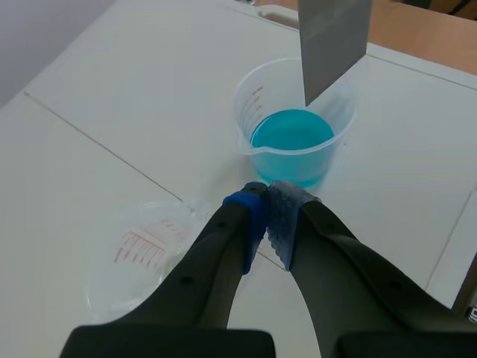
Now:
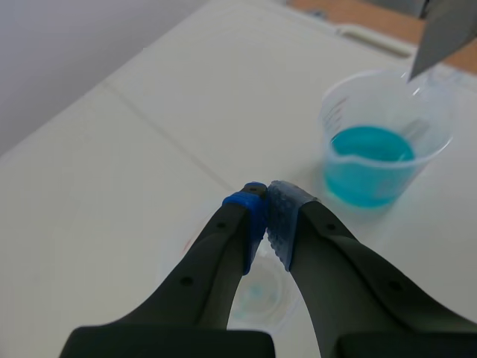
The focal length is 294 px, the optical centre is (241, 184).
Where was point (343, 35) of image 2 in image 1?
[265, 16]
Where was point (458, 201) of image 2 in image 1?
[379, 171]
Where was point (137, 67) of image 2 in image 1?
[59, 72]
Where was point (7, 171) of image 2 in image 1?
out of view
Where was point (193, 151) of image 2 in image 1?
[127, 155]
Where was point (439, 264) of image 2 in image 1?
[366, 232]
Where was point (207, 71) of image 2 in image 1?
[133, 69]
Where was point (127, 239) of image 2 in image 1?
[70, 256]
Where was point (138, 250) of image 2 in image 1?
[82, 264]
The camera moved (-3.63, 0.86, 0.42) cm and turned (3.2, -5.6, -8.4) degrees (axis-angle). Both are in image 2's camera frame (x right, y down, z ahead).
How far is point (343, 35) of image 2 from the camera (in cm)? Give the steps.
In image 1: (265, 16)
Lens distortion: small
With the camera's turn undone = (265, 16) rotated by (-3.2, 5.6, 8.4) degrees = (316, 42)
Shift in x = 316 - 343 = -27 px
Pixels from centre = 316 - 241 = 75 px
Depth = (focal length * move right - pixels from centre * move ahead) / shift = (294 * (-3.63) - 75 * 0.42) / (-27) = (-1067.22 - 31.5) / (-27) = -1098.72 / (-27) = 40.7 cm
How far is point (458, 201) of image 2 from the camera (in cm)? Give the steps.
In image 1: (379, 171)
Lens distortion: small
With the camera's turn undone = (379, 171) rotated by (-3.2, 5.6, 8.4) degrees = (415, 211)
Shift in x = 415 - 458 = -43 px
Pixels from centre = 415 - 241 = 174 px
Depth = (focal length * move right - pixels from centre * move ahead) / shift = (294 * (-3.63) - 174 * 0.42) / (-43) = (-1067.22 - 73.08) / (-43) = -1140.3 / (-43) = 26.5 cm
